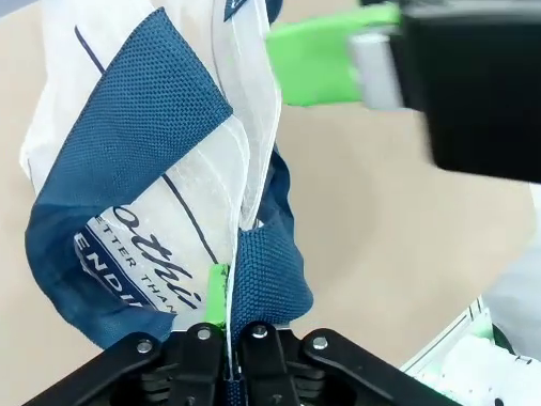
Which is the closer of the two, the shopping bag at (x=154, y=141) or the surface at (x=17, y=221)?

The shopping bag at (x=154, y=141)

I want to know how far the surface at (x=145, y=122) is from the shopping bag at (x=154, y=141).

0.008 meters

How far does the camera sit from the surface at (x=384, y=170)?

0.478 meters

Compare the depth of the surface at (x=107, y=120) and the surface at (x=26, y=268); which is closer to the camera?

The surface at (x=107, y=120)

